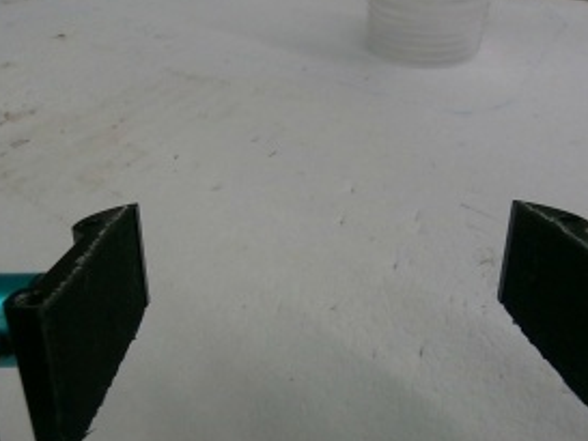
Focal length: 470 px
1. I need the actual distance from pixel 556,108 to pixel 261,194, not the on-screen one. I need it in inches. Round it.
Approx. 6 in.
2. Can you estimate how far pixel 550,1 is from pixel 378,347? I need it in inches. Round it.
Approx. 13 in.
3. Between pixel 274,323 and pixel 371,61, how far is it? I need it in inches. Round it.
Approx. 8 in.
